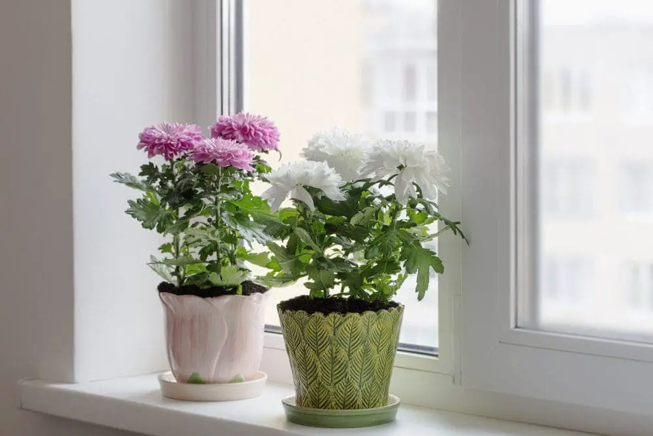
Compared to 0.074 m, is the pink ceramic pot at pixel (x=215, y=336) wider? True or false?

true

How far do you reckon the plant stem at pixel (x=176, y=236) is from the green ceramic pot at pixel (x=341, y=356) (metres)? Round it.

~0.3 m

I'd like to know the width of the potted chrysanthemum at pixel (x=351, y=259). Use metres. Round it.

It measures about 0.2 m.

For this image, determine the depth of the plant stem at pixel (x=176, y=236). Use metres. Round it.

1.6 m from the camera.

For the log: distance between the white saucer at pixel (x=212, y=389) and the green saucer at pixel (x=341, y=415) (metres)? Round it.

That's roughly 0.2 m.

